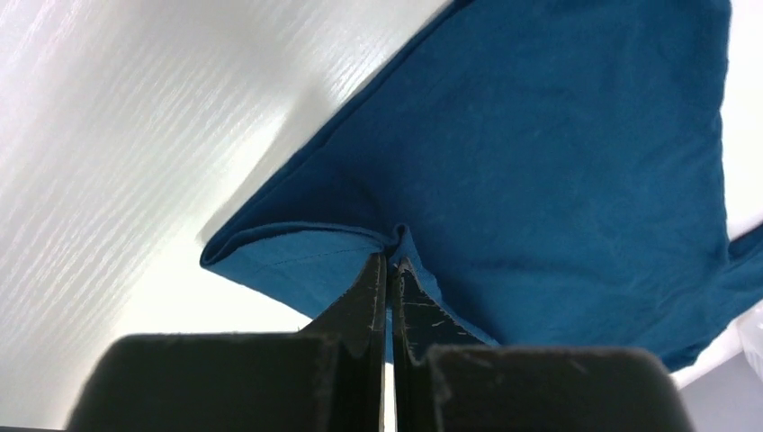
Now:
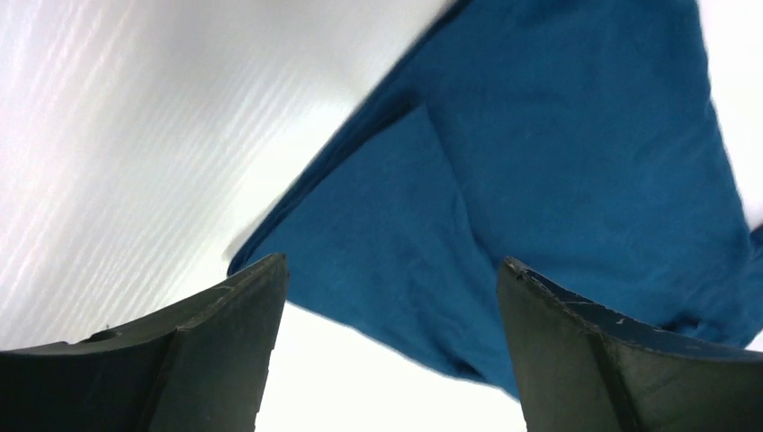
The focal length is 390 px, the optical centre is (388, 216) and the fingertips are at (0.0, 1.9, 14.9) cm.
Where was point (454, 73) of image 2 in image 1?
[470, 59]
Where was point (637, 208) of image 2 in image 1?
[631, 215]
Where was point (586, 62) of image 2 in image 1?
[608, 59]
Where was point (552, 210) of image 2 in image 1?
[548, 212]
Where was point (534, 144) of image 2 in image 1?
[542, 142]
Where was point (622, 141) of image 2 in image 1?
[628, 146]
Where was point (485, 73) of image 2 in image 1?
[502, 62]
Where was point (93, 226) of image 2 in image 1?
[39, 199]
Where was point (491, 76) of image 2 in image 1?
[508, 66]
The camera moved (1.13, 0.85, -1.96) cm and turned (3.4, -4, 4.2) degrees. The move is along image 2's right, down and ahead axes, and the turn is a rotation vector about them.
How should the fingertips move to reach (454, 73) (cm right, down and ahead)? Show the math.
Same point in image 1: (470, 59)
Lens distortion: small
Corrected for the turn = (470, 59) rotated by (-3.4, 4, -4.2) degrees = (486, 77)
Shift in x = 486 - 454 = 32 px
Pixels from centre = 486 - 388 = 98 px
Depth = (focal length * move right - pixels from centre * move ahead) / shift = (390 * 1.13 - 98 * (-1.96)) / 32 = (440.7 - (-192.08)) / 32 = 632.78 / 32 = 19.8 cm
Right of the camera = (x - centre x) * depth / focal length = (454 - 388) * 19.8 / 390 = 3.4 cm
Down from the camera = (y - centre y) * depth / focal length = (73 - 216) * 19.8 / 390 = -7.3 cm
From the fingertips = (right, down, depth) - fingertips = (3.4, -7.3, 19.8) - (0.0, 1.9, 14.9) = (3.4, -9.2, 4.9) cm
Between the fingers? no
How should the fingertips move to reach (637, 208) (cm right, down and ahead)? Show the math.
Same point in image 1: (631, 215)
Lens distortion: small
Corrected for the turn = (631, 215) rotated by (-3.4, 4, -4.2) degrees = (671, 219)
Shift in x = 671 - 637 = 34 px
Pixels from centre = 671 - 388 = 283 px
Depth = (focal length * move right - pixels from centre * move ahead) / shift = (390 * 1.13 - 283 * (-1.96)) / 34 = (440.7 - (-554.68)) / 34 = 995.38 / 34 = 29.3 cm
Right of the camera ~ 19.0 cm
Down from the camera ~ -0.6 cm
From the fingertips = (right, down, depth) - fingertips = (19.0, -0.6, 29.3) - (0.0, 1.9, 14.9) = (19.0, -2.5, 14.4) cm
Between the fingers? no
